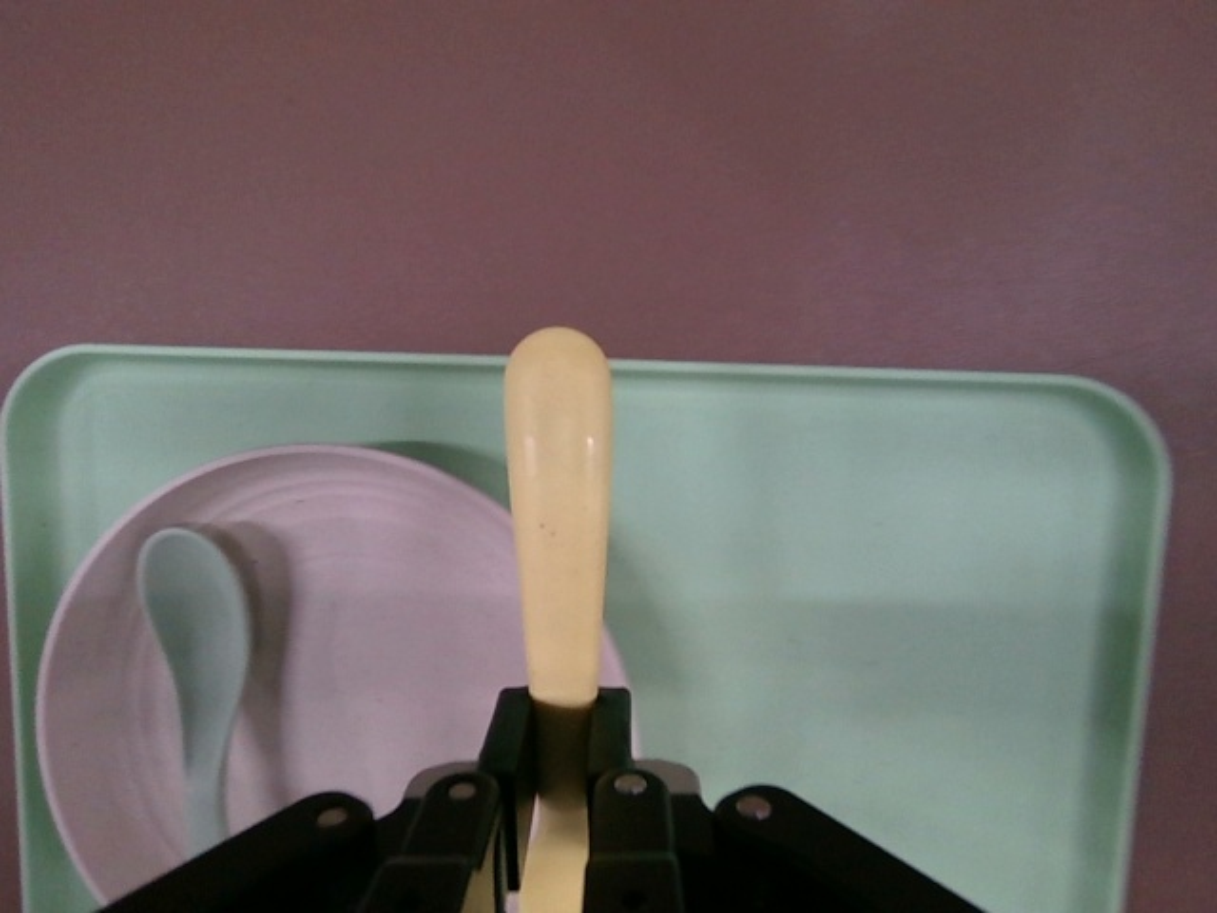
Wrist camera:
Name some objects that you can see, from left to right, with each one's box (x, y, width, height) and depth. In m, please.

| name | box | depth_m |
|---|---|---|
| mint green tray | [4, 346, 1165, 567] | 0.237 |
| pink plate | [36, 445, 489, 457] | 0.247 |
| light blue spoon | [137, 527, 114, 329] | 0.240 |

